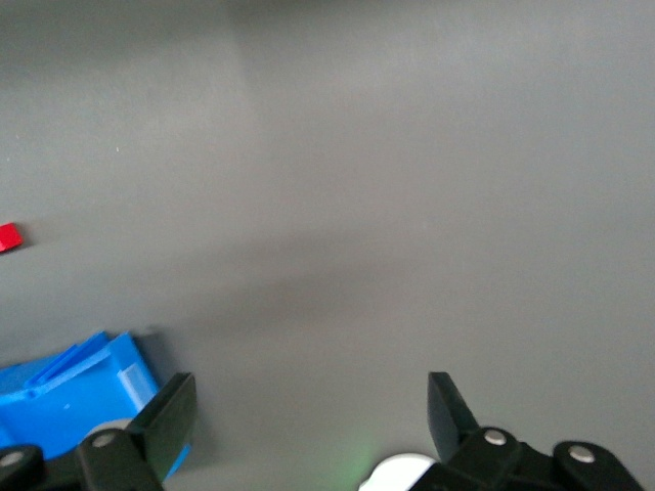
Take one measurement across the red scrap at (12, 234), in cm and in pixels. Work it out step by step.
Real size ≈ 4.3 cm
Opposite edges: (12, 222), (12, 250)
Size in pixels = 250 - 222 = 28 px
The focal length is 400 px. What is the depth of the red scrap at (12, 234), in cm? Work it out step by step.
Depth = focal length × real size / size in pixels = 400 × 4.3 / 28 = 61.4 cm
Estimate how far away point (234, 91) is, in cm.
52.7
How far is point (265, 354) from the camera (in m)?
0.657
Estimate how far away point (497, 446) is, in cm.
9.9
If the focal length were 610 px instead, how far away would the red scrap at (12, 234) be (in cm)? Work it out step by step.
Depth = focal length × real size / size in pixels = 610 × 4.3 / 28 = 93.7 cm
